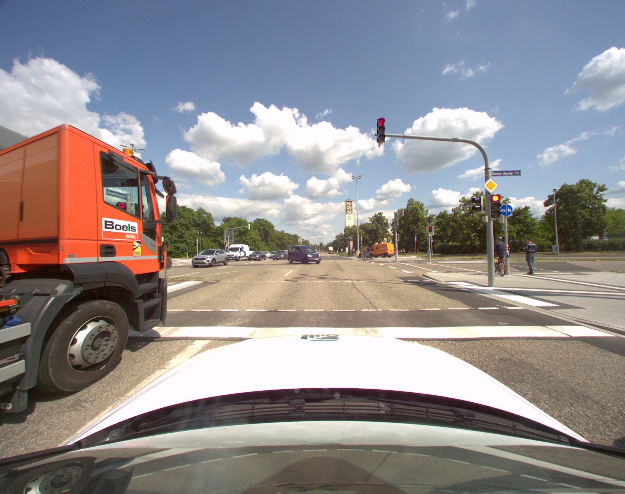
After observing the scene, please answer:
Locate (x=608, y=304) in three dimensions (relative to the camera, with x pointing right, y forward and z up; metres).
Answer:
(6.91, 5.54, -1.37)

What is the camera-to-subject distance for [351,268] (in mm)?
15927

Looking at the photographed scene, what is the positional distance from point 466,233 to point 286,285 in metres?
39.0

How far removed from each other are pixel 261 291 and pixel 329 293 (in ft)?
7.63

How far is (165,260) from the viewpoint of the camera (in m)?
3.96

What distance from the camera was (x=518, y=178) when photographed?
7.77 meters

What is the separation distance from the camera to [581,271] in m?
11.6

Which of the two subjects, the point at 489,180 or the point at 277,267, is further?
the point at 277,267

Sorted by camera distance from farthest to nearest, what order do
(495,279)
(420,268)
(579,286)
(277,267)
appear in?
1. (277,267)
2. (420,268)
3. (495,279)
4. (579,286)

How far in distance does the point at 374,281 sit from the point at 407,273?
354cm

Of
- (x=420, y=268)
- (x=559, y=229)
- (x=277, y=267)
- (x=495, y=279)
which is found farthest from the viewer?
(x=559, y=229)

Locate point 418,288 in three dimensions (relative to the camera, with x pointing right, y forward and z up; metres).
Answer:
(3.62, 8.35, -1.51)

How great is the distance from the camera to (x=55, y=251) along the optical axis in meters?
2.49

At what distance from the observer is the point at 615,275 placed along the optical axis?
10.0 metres

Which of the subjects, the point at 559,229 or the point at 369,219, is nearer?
the point at 559,229

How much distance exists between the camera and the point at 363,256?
33047mm

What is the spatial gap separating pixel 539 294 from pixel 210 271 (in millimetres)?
17076

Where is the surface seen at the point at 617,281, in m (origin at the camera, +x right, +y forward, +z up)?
(11.22, 8.73, -1.31)

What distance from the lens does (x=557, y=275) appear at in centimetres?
1052

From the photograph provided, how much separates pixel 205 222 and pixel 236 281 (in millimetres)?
58133

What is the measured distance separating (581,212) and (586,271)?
27.5 metres

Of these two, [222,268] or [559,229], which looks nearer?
[222,268]

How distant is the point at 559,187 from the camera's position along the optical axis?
1199 inches
